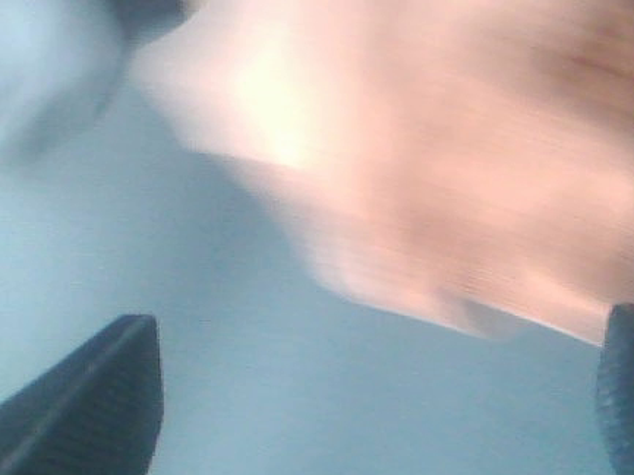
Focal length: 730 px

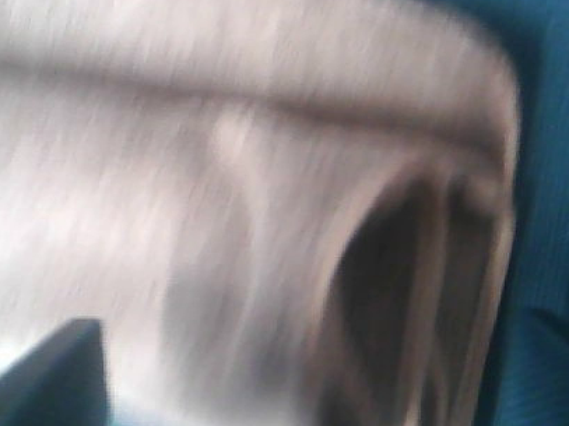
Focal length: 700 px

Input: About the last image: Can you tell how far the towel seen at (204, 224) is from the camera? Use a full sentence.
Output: The distance between the camera and the towel seen at (204, 224) comes out to 5.0 in.
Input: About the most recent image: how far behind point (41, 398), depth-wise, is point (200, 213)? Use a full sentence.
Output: Behind point (41, 398), at a greater camera distance, sits point (200, 213), by 1.3 in.
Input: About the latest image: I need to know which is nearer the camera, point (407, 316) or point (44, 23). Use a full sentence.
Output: Weighing point (407, 316) against point (44, 23) for camera distance, the nearer is point (407, 316).
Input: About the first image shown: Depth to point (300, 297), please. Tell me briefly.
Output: Point (300, 297) appears at a camera distance of 14.2 in.
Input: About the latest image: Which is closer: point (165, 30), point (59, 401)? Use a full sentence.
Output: Measured from the camera, the closer of point (165, 30) and point (59, 401) is point (59, 401).
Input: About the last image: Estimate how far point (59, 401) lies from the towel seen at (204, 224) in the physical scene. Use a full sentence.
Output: Point (59, 401) lies at a distance from the towel seen at (204, 224) of about 1.6 in.
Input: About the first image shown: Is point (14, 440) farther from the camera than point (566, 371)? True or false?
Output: False
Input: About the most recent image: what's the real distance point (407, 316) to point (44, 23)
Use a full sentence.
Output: The segment joining point (407, 316) and point (44, 23) has a length of 4.8 in.
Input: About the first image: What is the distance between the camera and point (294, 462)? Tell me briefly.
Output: The camera is separated from point (294, 462) by 14.4 in.
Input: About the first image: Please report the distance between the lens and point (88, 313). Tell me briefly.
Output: The range from the camera to point (88, 313) is 18.1 in.
